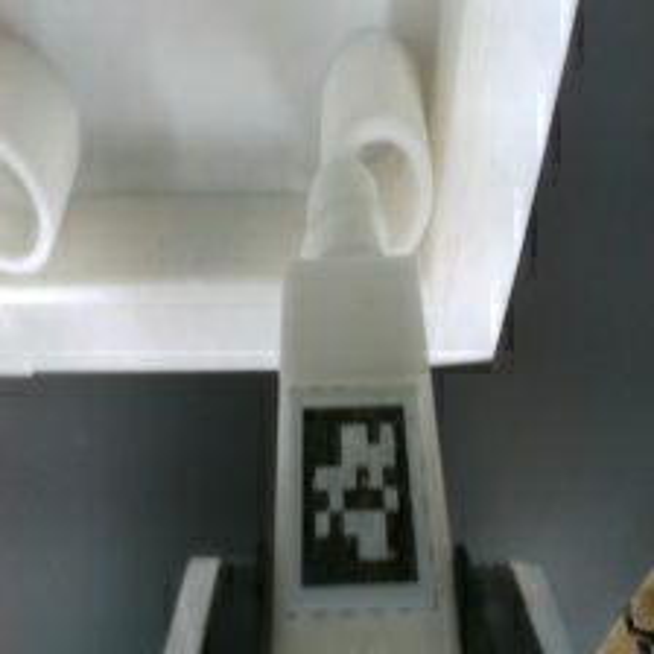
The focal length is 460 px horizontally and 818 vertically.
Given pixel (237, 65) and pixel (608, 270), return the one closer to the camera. pixel (237, 65)
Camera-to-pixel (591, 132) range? 16.0 cm
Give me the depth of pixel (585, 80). 15.2 cm
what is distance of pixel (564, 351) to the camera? 21.0 cm
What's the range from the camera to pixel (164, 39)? 14.4 cm
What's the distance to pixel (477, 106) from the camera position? 12.5 cm
